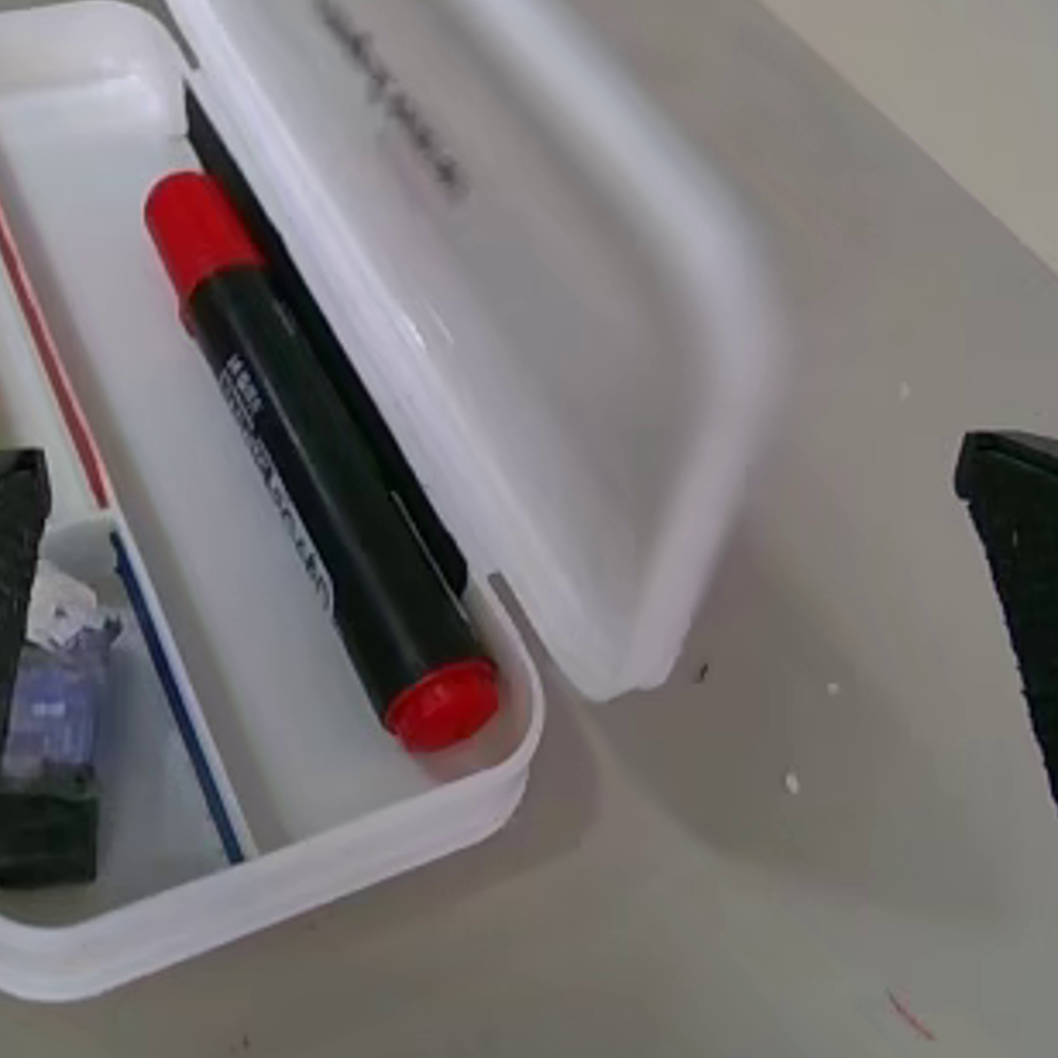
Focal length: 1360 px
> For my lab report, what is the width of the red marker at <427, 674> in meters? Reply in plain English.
The breadth of the red marker at <427, 674> is about 0.016 m.
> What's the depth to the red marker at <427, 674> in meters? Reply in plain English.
In this image, the depth of the red marker at <427, 674> is roughly 0.188 m.
